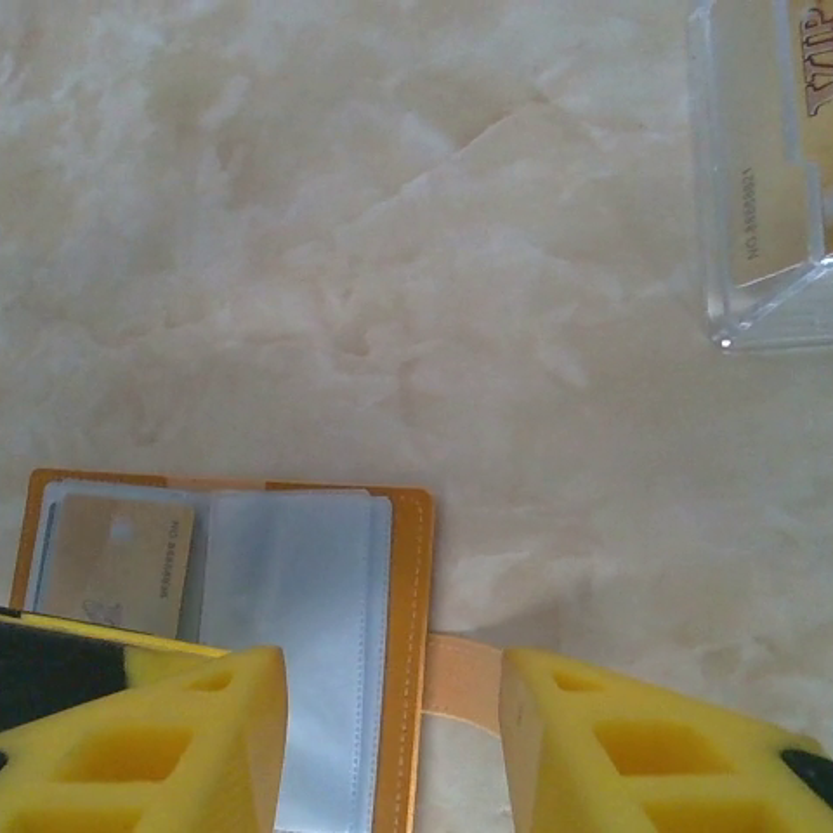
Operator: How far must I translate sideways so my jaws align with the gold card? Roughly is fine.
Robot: Left: 9 centimeters
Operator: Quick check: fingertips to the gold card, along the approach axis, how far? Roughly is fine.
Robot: 12 centimeters
